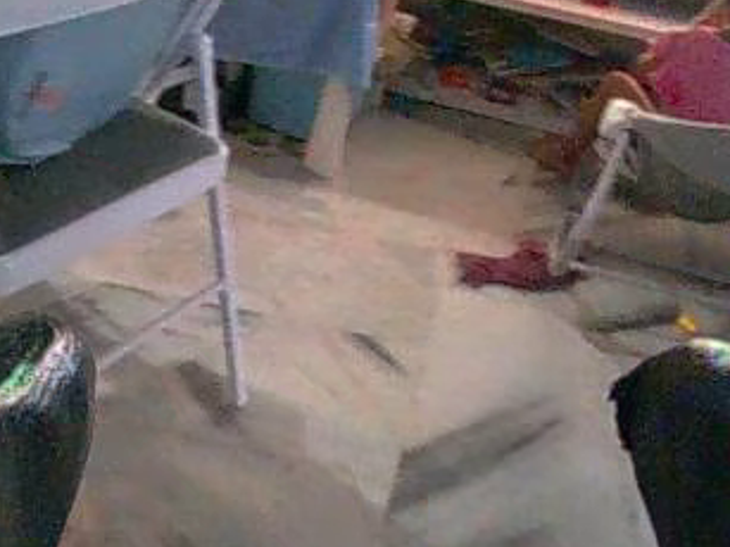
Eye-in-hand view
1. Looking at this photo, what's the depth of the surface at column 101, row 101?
97 centimetres.
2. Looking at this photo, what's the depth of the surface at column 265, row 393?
133 centimetres.
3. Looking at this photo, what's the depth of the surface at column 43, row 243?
86 centimetres.
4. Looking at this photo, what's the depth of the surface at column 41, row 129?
91 centimetres.
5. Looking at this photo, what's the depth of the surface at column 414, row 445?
129 centimetres.
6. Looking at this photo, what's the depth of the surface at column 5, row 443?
7 centimetres.
